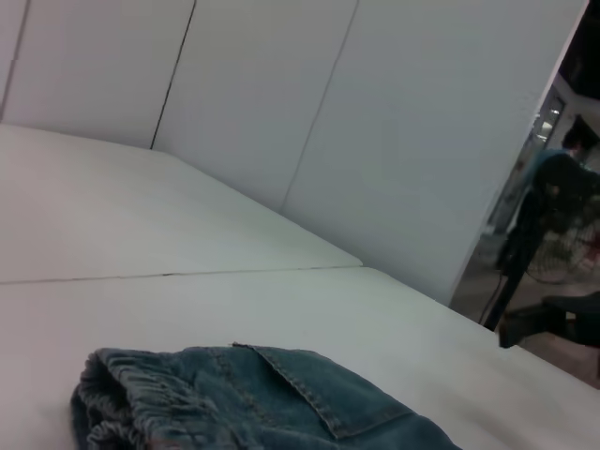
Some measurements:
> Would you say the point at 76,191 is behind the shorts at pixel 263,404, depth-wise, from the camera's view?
Yes
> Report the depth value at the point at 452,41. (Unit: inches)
38.3
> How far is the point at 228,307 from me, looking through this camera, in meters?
0.610
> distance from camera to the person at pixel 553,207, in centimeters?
164.8
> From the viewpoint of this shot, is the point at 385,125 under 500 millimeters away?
No
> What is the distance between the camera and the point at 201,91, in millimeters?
1243
